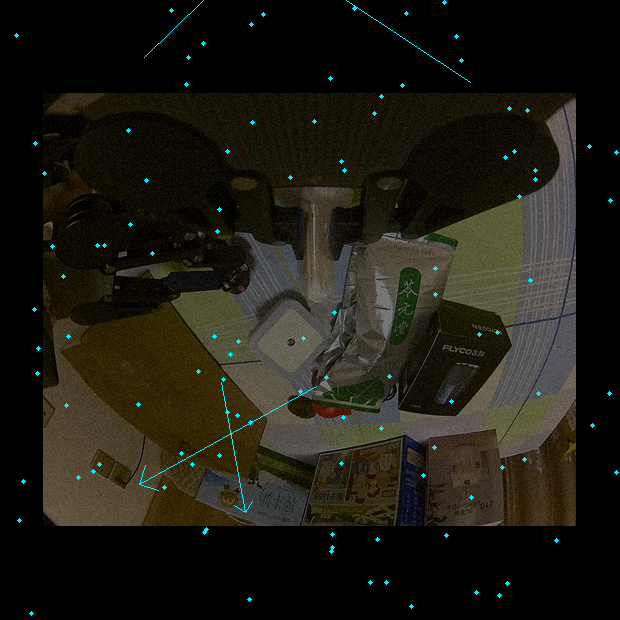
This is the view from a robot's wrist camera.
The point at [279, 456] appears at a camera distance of fifty-five centimetres.
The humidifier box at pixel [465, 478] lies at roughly twenty-eight centimetres from the camera.
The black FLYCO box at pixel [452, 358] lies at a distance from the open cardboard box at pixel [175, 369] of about thirty-one centimetres.
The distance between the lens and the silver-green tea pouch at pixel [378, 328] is nineteen centimetres.
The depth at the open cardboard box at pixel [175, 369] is twenty-seven centimetres.
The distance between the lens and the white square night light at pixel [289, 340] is twenty-three centimetres.
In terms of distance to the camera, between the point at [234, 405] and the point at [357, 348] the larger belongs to the point at [234, 405].
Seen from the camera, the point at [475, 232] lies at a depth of sixteen centimetres.
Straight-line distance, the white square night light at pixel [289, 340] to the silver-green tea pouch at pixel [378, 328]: eight centimetres.
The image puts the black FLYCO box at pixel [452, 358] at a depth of nineteen centimetres.
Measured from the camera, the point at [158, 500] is sixty-one centimetres away.
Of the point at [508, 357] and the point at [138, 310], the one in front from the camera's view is the point at [138, 310].
